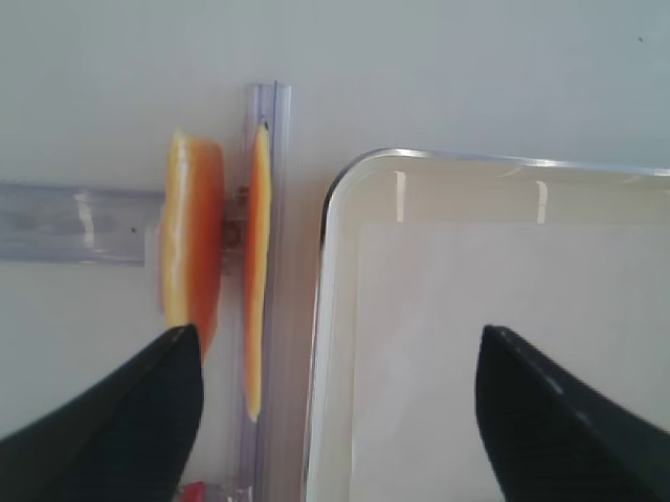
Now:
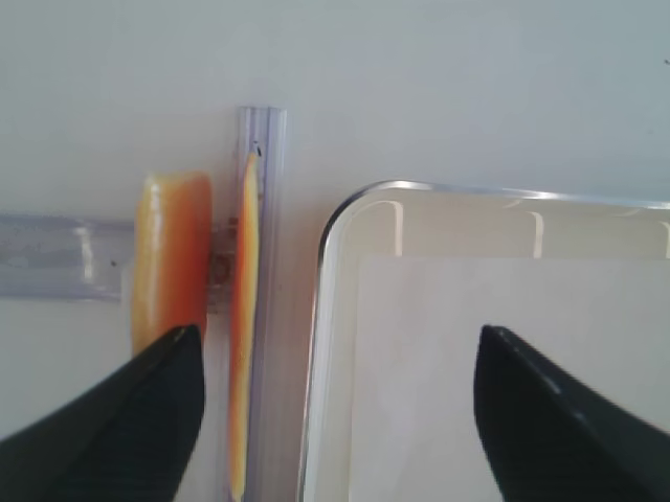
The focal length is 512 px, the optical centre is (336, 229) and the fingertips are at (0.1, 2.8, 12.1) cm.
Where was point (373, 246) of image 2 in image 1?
[374, 212]
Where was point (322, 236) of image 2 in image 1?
[325, 203]
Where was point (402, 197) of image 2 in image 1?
[402, 164]
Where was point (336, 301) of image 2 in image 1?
[338, 265]
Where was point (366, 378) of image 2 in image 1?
[368, 337]
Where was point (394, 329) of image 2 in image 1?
[394, 292]
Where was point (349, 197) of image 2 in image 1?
[349, 164]
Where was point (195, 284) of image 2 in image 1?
[211, 247]
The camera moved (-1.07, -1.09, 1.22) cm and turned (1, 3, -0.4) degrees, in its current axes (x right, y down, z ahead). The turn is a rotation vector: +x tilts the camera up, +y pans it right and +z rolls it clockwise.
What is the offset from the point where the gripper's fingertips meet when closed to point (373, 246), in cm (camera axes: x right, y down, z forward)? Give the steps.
Match in image 1: (374, 212)
Lens distortion: small
Corrected for the turn = (374, 212) rotated by (-1, -3, 0.4) degrees = (347, 221)
Parallax in x = 347 - 373 = -26 px
Pixels from centre = 347 - 336 = 11 px
Depth = (focal length × move right - pixels from centre × move ahead) / parallax = (512 × (-1.07) - 11 × 1.22) / (-26) = (-547.84 - 13.42) / (-26) = -561.26 / (-26) = 21.6 cm
Right of the camera = (x - centre x) × depth / focal length = (373 - 336) × 21.6 / 512 = 1.6 cm
Down from the camera = (y - centre y) × depth / focal length = (246 - 229) × 21.6 / 512 = 0.7 cm
Offset = (right, down, depth) - fingertips = (1.6, 0.7, 21.6) - (0.1, 2.8, 12.1) = (1.5, -2.1, 9.5) cm
Between the fingers? no
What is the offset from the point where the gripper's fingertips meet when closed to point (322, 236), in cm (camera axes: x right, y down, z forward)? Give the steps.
Match in image 1: (325, 203)
Lens distortion: small
Corrected for the turn = (325, 203) rotated by (-1, -3, 0.4) degrees = (298, 212)
Parallax in x = 298 - 322 = -24 px
Pixels from centre = 298 - 336 = -38 px
Depth = (focal length × move right - pixels from centre × move ahead) / parallax = (512 × (-1.07) - (-38) × 1.22) / (-24) = (-547.84 - (-46.36)) / (-24) = -501.48 / (-24) = 20.9 cm
Right of the camera = (x - centre x) × depth / focal length = (322 - 336) × 20.9 / 512 = -0.6 cm
Down from the camera = (y - centre y) × depth / focal length = (236 - 229) × 20.9 / 512 = 0.3 cm
Offset = (right, down, depth) - fingertips = (-0.6, 0.3, 20.9) - (0.1, 2.8, 12.1) = (-0.7, -2.5, 8.8) cm
Between the fingers? no
